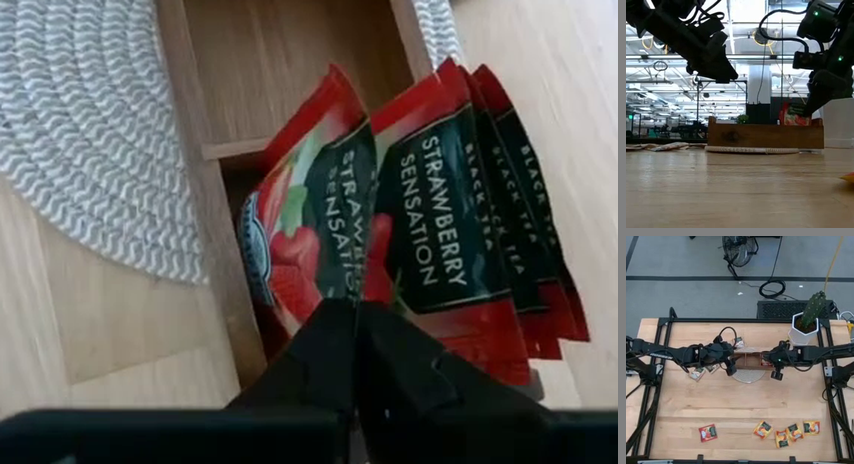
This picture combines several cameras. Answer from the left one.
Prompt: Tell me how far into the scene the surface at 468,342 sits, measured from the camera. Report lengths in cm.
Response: The depth is 10.4 cm.

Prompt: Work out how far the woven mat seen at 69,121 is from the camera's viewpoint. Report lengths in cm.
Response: Its depth is about 17.5 cm.

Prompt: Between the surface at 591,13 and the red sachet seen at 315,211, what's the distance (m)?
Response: Approximately 0.219 m.

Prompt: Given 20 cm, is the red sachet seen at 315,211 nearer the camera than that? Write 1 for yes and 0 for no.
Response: 1

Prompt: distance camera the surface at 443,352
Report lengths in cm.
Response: Around 7.5 cm.

